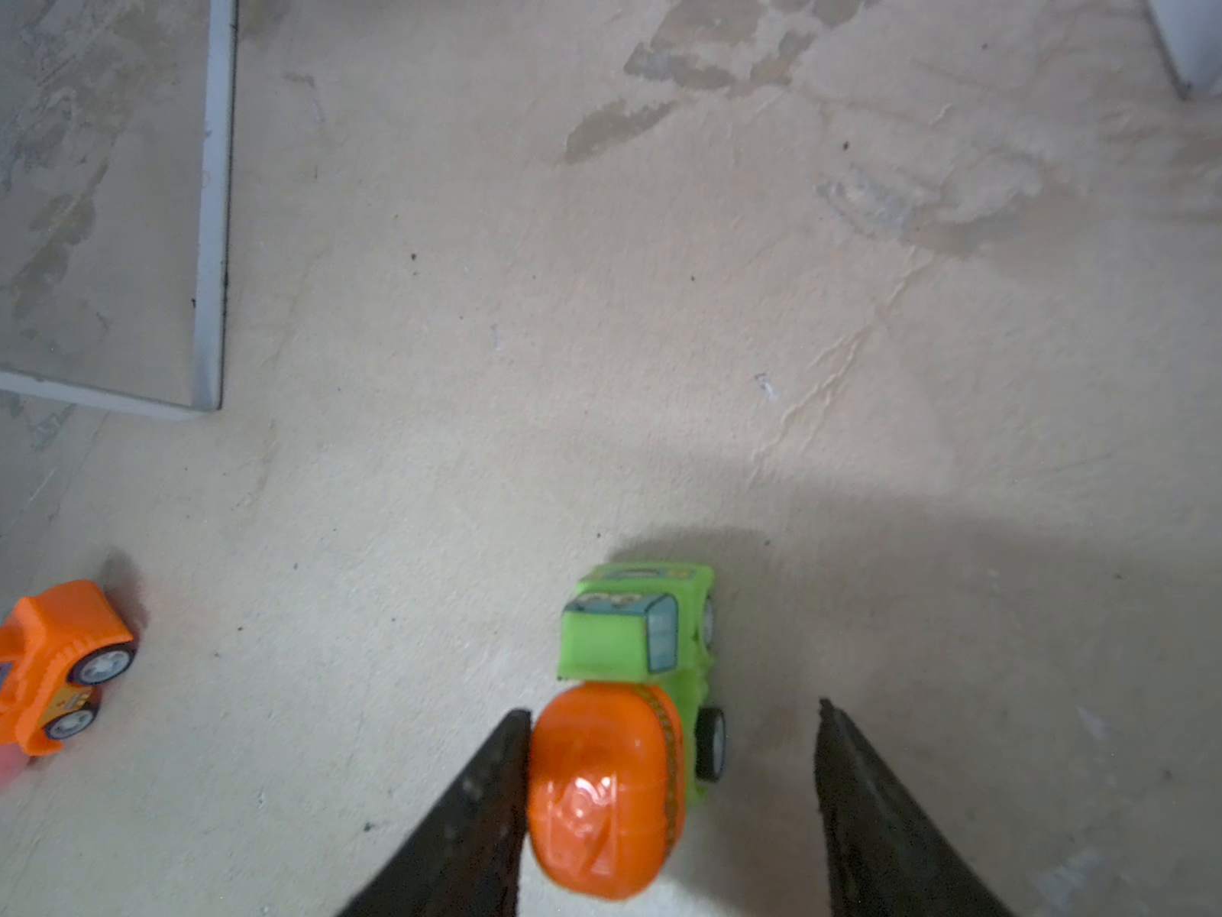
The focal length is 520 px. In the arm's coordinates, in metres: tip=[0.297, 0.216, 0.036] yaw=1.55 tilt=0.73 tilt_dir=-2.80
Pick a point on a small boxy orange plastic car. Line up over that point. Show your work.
Small boxy orange plastic car: at (80, 657)
Going straight down, the gripper lands at: (669, 746)
Error right in the image ≈ -0.190 m
Error up in the image ≈ 0.005 m
Image right, in the arm's axes = (cos(yaw), sin(yaw)) = (cos(1.55), sin(1.55)) = (0.021, 1.000)
Image up, in the arm's axes = (-sin(yaw), cos(yaw)) = (-1.000, 0.021)
Move = error right · image right + error up · image up = -0.190 · (0.021, 1.000) + 0.005 · (-1.000, 0.021) = (-0.009, -0.190) m
Target = tip + move = (0.297, 0.216) + (-0.009, -0.190) = (0.288, 0.026) m
Length of the move = √((-0.009)² + (-0.190)²) = 0.190 m
Lined up already (within 0.02 m)? 0.190 ≥ 0.02, so no
